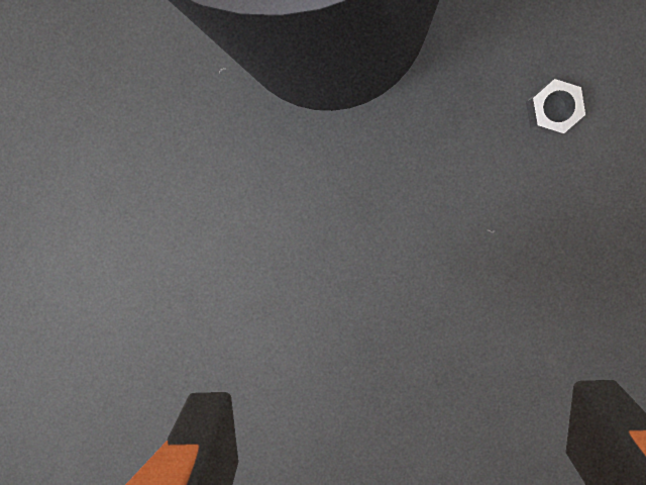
depth check: point column 16, row 207 vs the nut at pixel column 570, row 102, which is farther -> Point column 16, row 207.
how far away is point column 71, row 178 from the camera in this shot
Roughly is fine. Spell it out. -> Twenty centimetres.
depth from camera for point column 396, row 338
Roughly is fine. Spell it out. -> Nineteen centimetres.
What's the 3D distance point column 625, row 58 to point column 98, row 318? Roughly is fine. Spell it out. -> Twenty-two centimetres.
